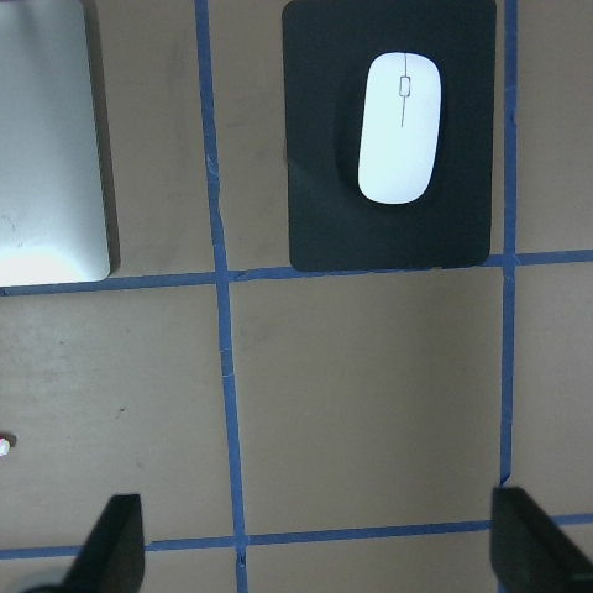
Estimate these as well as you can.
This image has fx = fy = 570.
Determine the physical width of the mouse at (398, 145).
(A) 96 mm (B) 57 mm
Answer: B
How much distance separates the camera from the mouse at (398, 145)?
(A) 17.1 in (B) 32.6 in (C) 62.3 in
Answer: A
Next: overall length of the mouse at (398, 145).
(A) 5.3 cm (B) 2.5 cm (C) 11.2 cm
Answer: C
